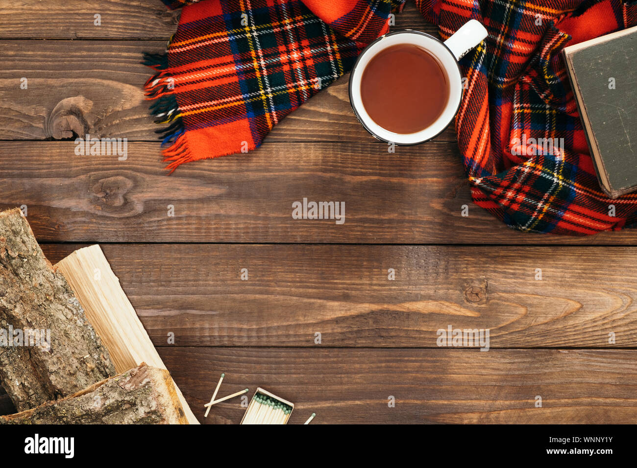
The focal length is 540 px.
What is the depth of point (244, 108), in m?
0.497
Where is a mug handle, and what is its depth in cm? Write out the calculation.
Pixel: (466, 38)
Opposite edges: (451, 51), (481, 25)
Size in pixels = sqrt((481 - 451)^2 + (51 - 25)^2) = 40 px
Real size ≈ 3.2 cm
Distance from the camera = focal length * real size / size in pixels = 540 * 3.2 / 40 = 43.2 cm
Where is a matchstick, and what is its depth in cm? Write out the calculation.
Pixel: (227, 397)
Opposite edges: (204, 406), (249, 389)
Size in pixels = sqrt((249 - 204)^2 + (406 - 389)^2) = 48 px
Real size ≈ 4.5 cm
Distance from the camera = focal length * real size / size in pixels = 540 * 4.5 / 48 = 50.6 cm
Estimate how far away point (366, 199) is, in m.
0.500
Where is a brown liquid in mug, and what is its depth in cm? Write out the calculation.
Pixel: (404, 88)
Opposite edges: (381, 50), (427, 127)
Size in pixels = sqrt((427 - 381)^2 + (127 - 50)^2) = 90 px
Real size ≈ 7.3 cm
Distance from the camera = focal length * real size / size in pixels = 540 * 7.3 / 90 = 43.8 cm
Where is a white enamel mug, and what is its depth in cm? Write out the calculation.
Pixel: (444, 59)
Opposite edges: (362, 124), (481, 23)
Size in pixels = sqrt((481 - 362)^2 + (124 - 23)^2) = 156 px
Real size ≈ 12.5 cm
Distance from the camera = focal length * real size / size in pixels = 540 * 12.5 / 156 = 43.3 cm
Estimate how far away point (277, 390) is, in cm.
50.0
